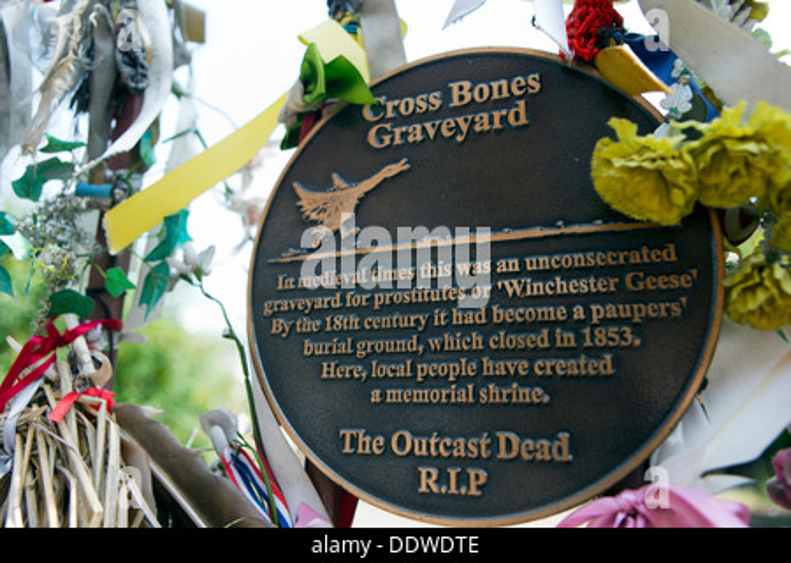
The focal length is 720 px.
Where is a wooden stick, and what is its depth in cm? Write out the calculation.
Location: (79, 470)
Endpoints: (48, 386), (99, 525)
Apparent size = √((99 − 48)² + (525 − 386)²) = 148 px
Real size ≈ 9.8 cm
Distance from the camera = focal length × real size / apparent size = 720 × 9.8 / 148 = 47.7 cm
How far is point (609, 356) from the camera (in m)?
0.469
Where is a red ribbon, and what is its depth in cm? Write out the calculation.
Location: (74, 398)
Endpoints: (50, 414), (111, 391)
Apparent size = √((111 − 50)² + (414 − 391)²) = 65 px
Real size ≈ 5.0 cm
Distance from the camera = focal length × real size / apparent size = 720 × 5.0 / 65 = 55.4 cm
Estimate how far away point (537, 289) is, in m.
0.498
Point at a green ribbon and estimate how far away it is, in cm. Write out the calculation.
Location: (327, 87)
Endpoints: (282, 146), (350, 62)
Apparent size = √((350 − 282)² + (146 − 62)²) = 108 px
Real size ≈ 8.7 cm
Distance from the camera = focal length × real size / apparent size = 720 × 8.7 / 108 = 58.0 cm
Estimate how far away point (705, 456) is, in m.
0.441
